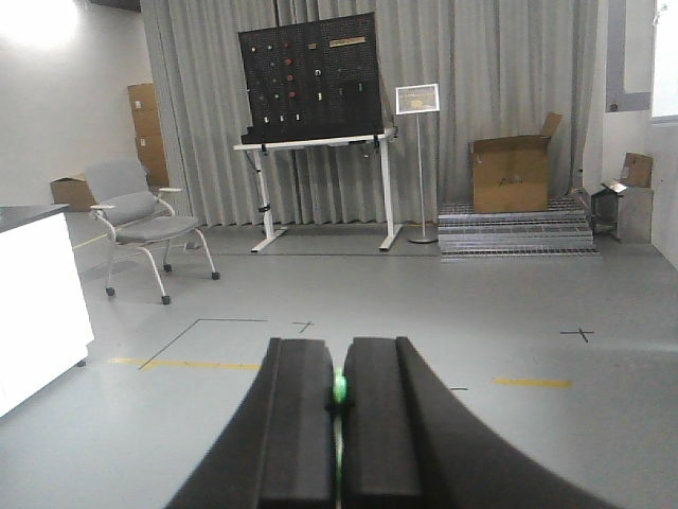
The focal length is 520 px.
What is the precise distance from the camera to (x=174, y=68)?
15.109 feet

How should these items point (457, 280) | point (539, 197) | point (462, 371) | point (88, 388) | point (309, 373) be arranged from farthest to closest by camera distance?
point (539, 197) → point (457, 280) → point (88, 388) → point (462, 371) → point (309, 373)

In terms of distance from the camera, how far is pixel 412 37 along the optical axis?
3943 millimetres

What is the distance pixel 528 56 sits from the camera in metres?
3.829

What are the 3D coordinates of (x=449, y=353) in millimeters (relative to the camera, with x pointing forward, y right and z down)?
(2243, 477, 494)

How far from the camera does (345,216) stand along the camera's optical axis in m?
4.481

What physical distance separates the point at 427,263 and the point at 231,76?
2.399 m

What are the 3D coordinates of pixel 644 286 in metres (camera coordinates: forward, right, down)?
(2.713, 1.572, 0.250)

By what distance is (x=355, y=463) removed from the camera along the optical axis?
79 millimetres

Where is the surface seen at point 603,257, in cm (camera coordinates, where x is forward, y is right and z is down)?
(319.8, 160.5, 11.6)

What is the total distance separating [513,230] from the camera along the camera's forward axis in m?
3.469

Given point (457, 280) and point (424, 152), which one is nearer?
point (457, 280)

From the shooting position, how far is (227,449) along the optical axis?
7.8 cm

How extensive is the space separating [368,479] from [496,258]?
3445 mm

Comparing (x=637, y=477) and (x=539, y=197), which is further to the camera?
(x=539, y=197)

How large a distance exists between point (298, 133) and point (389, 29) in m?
1.101

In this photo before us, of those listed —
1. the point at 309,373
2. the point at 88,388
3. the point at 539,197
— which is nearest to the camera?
the point at 309,373

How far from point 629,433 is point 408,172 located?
2.853 metres

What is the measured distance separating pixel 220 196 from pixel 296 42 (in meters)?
1.770

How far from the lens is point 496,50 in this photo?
12.701ft

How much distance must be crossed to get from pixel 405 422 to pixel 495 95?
13.805ft

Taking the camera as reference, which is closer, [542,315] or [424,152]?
[542,315]

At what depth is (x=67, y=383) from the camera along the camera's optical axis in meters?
2.368
